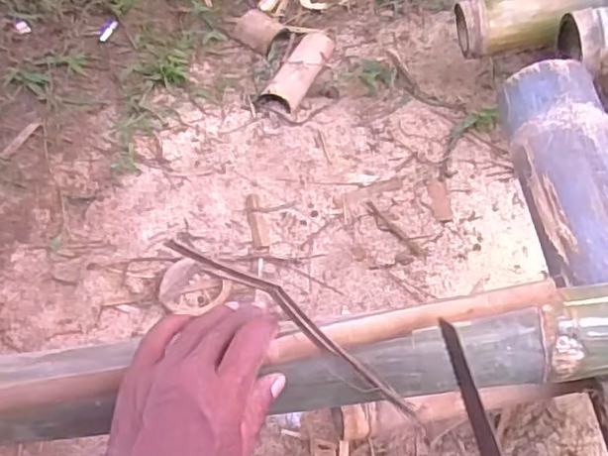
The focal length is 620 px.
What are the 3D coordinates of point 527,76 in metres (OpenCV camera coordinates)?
(0.228, -0.154, 0.630)

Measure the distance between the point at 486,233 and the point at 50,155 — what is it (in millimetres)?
618

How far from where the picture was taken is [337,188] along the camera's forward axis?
2.766 feet

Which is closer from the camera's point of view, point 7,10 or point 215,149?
point 215,149

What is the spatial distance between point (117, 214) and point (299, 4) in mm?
552

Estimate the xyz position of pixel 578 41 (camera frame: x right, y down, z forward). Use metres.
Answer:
(0.326, -0.222, 0.733)

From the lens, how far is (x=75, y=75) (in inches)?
39.65

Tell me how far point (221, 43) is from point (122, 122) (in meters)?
0.231

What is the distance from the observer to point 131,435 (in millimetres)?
367

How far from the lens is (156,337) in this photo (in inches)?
16.66

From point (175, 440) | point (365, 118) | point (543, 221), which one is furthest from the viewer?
point (365, 118)

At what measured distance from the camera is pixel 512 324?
0.459 metres

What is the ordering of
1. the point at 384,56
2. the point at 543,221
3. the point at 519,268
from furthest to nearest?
the point at 384,56
the point at 519,268
the point at 543,221

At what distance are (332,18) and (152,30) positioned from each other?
1.044ft

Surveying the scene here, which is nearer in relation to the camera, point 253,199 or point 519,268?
point 519,268

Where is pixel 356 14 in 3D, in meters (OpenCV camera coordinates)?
(0.096, -0.385, 1.114)

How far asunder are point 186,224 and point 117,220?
0.304 ft

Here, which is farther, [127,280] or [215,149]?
[215,149]

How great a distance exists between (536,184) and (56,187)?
0.623 metres

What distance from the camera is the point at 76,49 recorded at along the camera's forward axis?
41.35 inches

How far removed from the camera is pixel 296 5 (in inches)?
44.43

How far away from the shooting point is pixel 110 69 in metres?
1.016

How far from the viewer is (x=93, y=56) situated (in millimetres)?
1039
